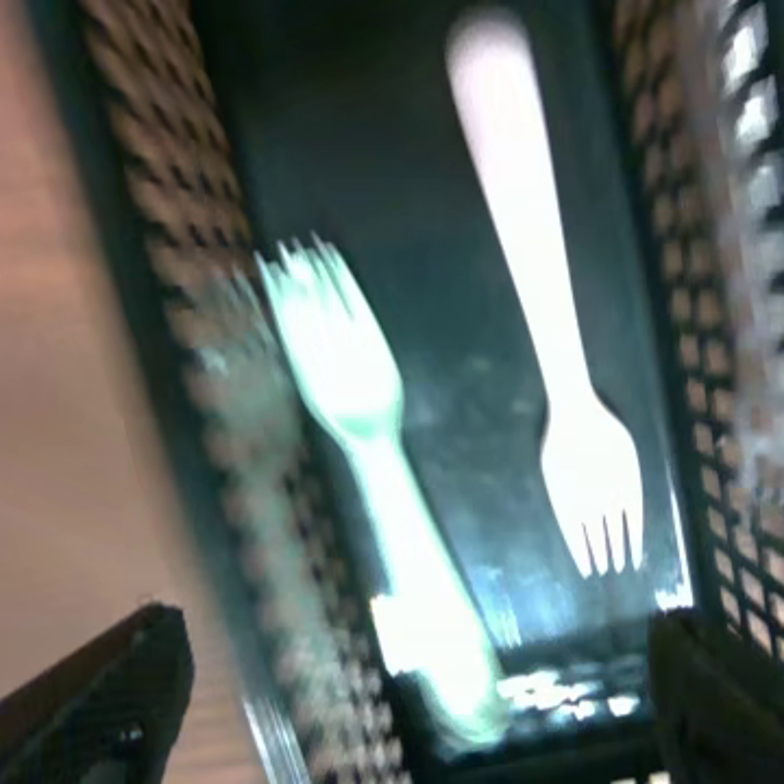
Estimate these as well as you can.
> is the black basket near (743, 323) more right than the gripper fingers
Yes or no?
Yes
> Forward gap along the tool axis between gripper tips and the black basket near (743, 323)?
0.074 m
